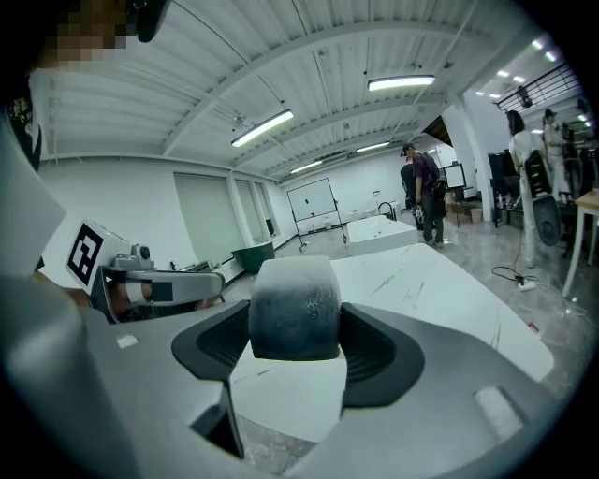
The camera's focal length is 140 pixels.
Q1. the table near (420, 280) vs the spot at (274, 202), which is further away
Answer in a sentence.
A1. The more distant is the spot at (274, 202).

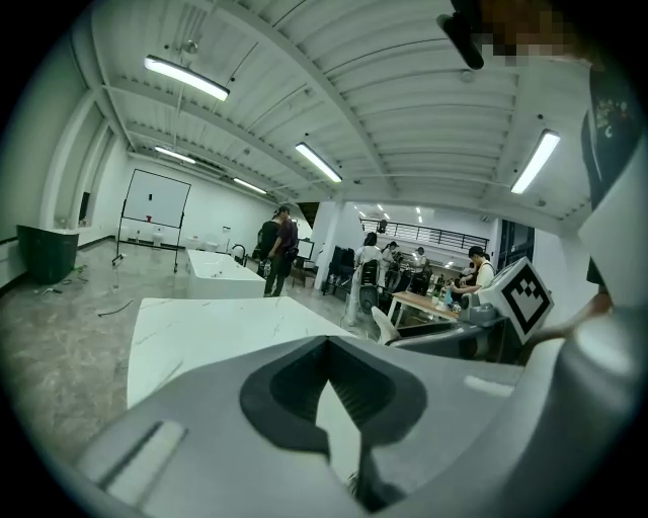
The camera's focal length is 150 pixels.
Q2. the spot at (311, 245) vs the table near (222, 324), which is further away
Answer in a sentence.
A2. The more distant is the spot at (311, 245).

